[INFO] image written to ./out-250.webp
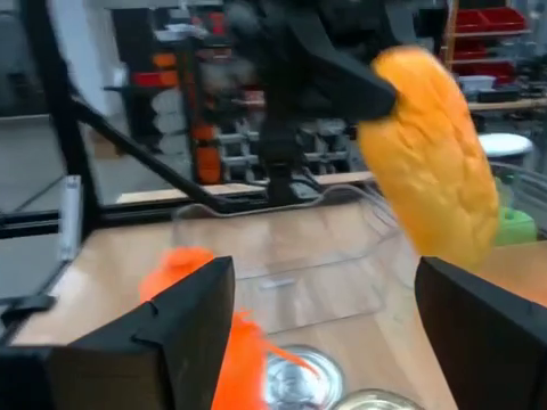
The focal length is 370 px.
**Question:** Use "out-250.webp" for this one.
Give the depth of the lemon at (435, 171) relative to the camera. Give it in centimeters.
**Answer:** The photo places the lemon at (435, 171) at a depth of 17.0 centimetres.

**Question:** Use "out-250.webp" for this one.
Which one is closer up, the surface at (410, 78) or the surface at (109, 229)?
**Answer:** Weighing the surface at (410, 78) against the surface at (109, 229) for camera distance, the nearer is the surface at (410, 78).

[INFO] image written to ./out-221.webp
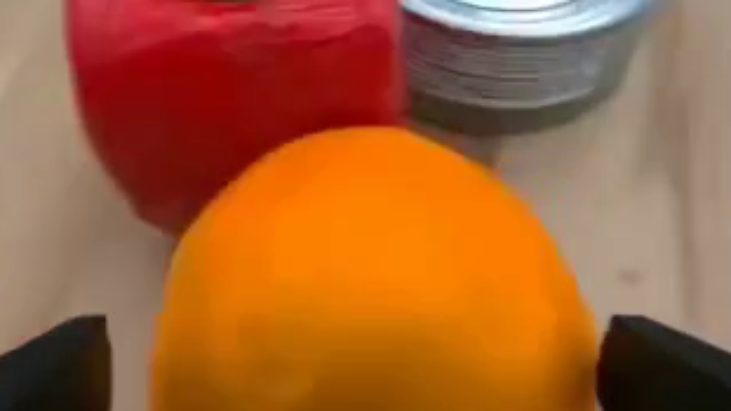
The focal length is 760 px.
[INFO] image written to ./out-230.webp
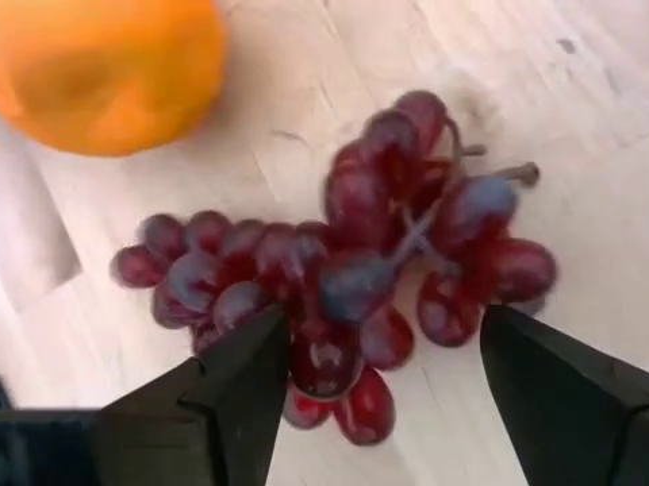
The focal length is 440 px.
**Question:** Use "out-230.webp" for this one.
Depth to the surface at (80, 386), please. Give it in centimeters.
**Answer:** From the lens, the surface at (80, 386) is about 20.1 centimetres away.

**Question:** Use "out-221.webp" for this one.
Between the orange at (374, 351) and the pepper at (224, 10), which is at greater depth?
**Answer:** Between the orange at (374, 351) and the pepper at (224, 10), the greater distance from the camera belongs to the pepper.

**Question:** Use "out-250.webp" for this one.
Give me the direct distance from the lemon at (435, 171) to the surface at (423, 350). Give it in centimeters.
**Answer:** The surface at (423, 350) lies at a distance from the lemon at (435, 171) of about 27.5 centimetres.

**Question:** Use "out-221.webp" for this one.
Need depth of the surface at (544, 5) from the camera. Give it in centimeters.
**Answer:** Along the camera's viewing axis, the surface at (544, 5) is 18.7 centimetres out.

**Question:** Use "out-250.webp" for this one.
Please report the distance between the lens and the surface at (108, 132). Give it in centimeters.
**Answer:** From where the picture was taken, the surface at (108, 132) is about 64.0 centimetres away.

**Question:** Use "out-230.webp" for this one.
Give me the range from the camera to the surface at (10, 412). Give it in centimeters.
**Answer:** Looking through the camera, the surface at (10, 412) is about 3.7 centimetres away.

